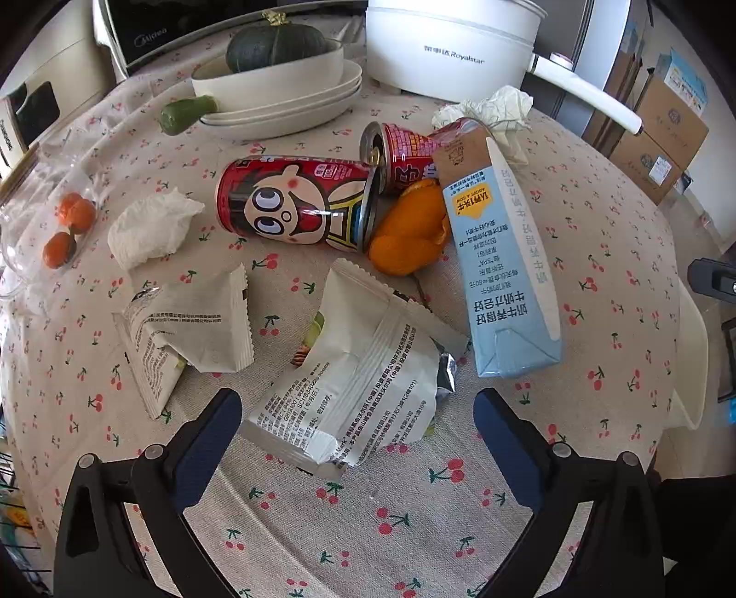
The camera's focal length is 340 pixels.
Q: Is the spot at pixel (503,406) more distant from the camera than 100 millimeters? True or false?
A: false
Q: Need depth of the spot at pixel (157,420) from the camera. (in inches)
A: It's 4.6 inches away.
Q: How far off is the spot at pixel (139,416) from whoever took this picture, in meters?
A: 0.116 meters.
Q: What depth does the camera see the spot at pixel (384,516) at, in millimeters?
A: It's 103 millimeters away.
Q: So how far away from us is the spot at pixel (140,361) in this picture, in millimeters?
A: Around 128 millimeters.
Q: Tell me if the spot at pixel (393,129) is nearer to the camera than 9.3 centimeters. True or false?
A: false
